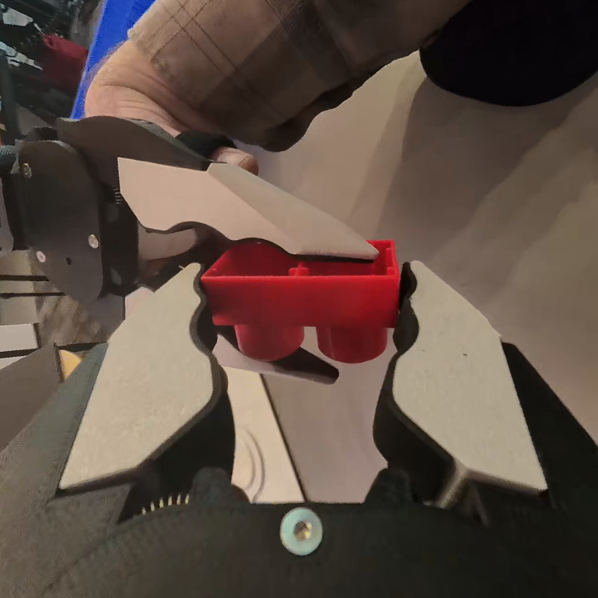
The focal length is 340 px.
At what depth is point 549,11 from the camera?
189mm

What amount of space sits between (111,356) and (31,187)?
0.119 m

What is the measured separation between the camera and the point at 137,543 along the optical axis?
0.160 feet

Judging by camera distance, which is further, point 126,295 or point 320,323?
point 126,295

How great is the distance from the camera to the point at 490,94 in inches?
8.63

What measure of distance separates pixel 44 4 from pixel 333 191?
437.9 cm

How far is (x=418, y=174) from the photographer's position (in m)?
0.263

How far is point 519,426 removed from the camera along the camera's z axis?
2.65 inches

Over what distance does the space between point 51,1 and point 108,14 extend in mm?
4184

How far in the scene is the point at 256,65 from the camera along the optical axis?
7.25 inches

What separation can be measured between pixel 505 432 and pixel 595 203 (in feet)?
0.654

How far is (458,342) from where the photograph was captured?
0.285 ft

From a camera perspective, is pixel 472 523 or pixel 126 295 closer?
pixel 472 523

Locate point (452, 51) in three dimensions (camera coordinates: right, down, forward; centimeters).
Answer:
(10.5, -16.8, 22.7)

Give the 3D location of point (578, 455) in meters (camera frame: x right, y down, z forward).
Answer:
(0.051, 0.028, 0.062)

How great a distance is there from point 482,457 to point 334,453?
290mm

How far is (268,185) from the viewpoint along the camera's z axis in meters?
0.121

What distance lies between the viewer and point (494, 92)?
8.56 inches

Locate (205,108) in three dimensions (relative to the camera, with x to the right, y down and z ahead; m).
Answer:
(-0.053, -0.110, 0.196)

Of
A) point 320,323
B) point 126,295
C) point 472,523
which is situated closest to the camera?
point 472,523

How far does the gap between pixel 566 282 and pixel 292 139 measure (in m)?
0.196

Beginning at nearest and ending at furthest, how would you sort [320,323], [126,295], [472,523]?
[472,523] < [320,323] < [126,295]
